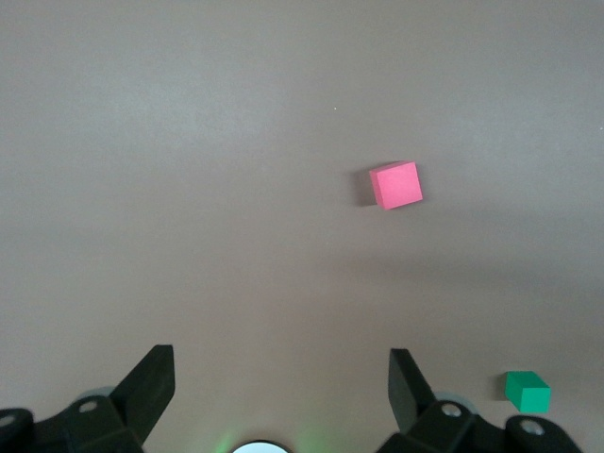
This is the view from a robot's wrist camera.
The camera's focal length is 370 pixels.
**If the left and right halves of the photo were swapped, would the green cube at [529, 394] end up in the right half?
A. yes B. no**
B. no

**In a y-up frame laid over the photo, is the y component of the offset vector from the pink cube at [394, 181] toward the green cube at [529, 394] positive or negative?
A. negative B. positive**
A. negative

**After mirroring the image top-to-bottom, which would appear higher, the pink cube at [394, 181] or the green cube at [529, 394]?
A. the pink cube B. the green cube**
B. the green cube

**Would a right-to-left scan of this photo reach the green cube at [529, 394] before the pink cube at [394, 181]?
A. yes B. no**
A. yes

